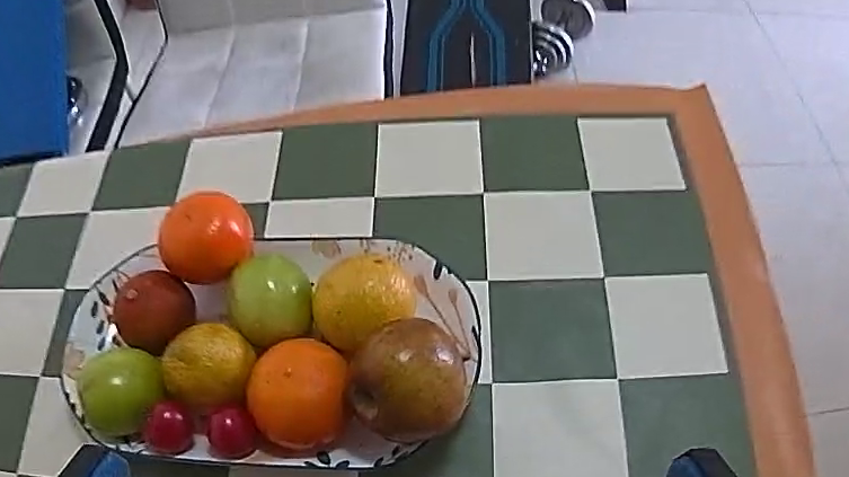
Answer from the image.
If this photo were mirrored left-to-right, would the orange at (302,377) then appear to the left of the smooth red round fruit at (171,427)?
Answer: yes
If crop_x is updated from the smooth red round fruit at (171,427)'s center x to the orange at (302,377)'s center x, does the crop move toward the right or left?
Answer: right
